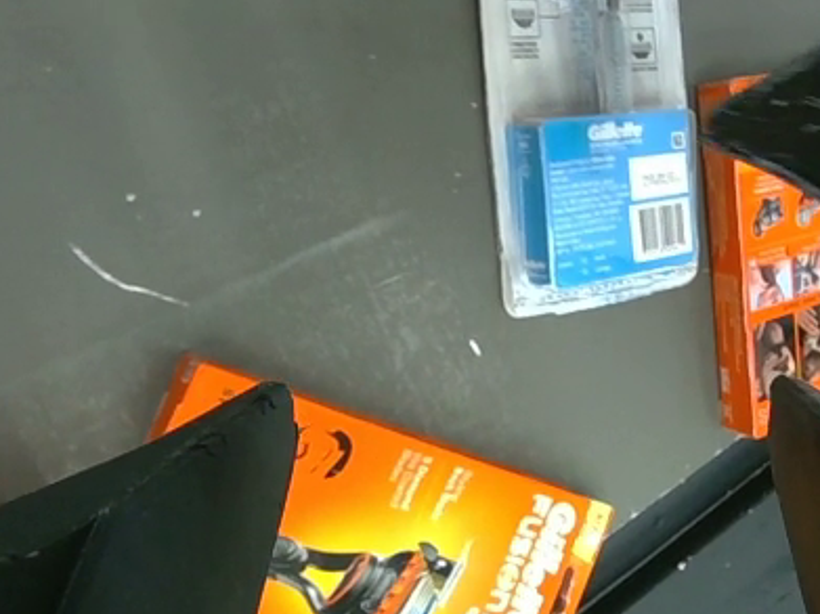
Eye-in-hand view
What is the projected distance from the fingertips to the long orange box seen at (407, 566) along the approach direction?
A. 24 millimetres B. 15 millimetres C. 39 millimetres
C.
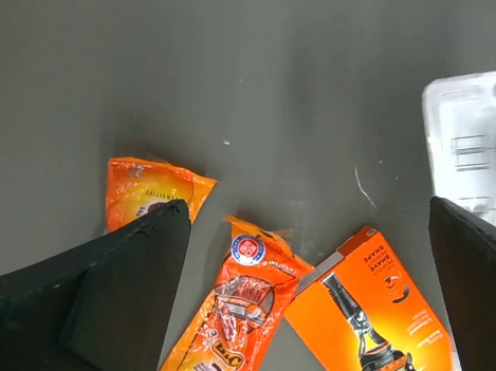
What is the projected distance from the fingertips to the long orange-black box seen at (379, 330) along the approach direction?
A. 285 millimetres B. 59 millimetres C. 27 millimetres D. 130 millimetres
C.
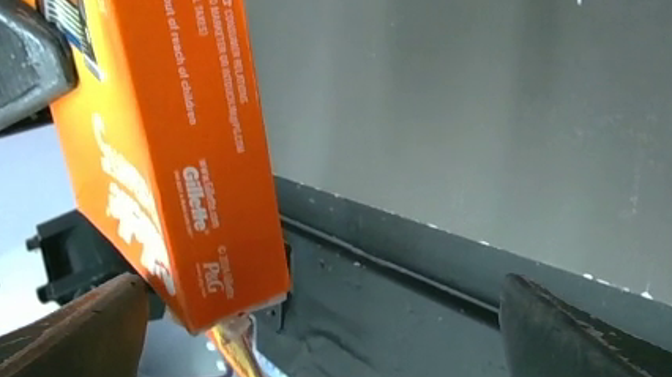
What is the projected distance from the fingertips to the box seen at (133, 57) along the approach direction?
7 millimetres
